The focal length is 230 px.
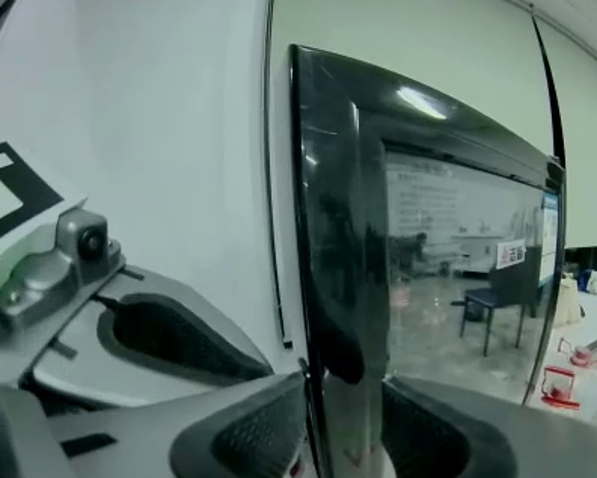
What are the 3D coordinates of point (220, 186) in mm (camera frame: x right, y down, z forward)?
(-259, -175, 753)

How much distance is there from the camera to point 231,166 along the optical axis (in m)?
0.74

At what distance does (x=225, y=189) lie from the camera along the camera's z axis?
75.0 cm

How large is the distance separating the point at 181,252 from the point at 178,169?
0.938 ft

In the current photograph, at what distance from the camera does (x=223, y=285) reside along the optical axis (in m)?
0.78

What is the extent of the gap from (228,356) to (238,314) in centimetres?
72.0

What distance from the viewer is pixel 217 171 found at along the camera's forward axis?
2.457 ft

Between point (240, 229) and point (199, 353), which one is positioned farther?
point (240, 229)

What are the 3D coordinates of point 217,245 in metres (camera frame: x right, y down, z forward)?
(-0.277, 0.018, 0.778)

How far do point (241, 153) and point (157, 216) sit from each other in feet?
1.25

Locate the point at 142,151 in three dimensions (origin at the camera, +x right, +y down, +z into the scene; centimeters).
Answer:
(-57.6, -32.2, 76.1)

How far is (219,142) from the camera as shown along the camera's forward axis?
73.7 centimetres

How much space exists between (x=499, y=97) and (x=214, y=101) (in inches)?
54.47

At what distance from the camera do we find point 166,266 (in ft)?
2.62

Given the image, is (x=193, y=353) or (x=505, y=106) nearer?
(x=193, y=353)

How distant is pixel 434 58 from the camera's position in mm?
836

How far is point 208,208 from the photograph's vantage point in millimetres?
770

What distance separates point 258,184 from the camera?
796 millimetres

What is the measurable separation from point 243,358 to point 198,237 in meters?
0.74

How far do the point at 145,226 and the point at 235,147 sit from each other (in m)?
0.44
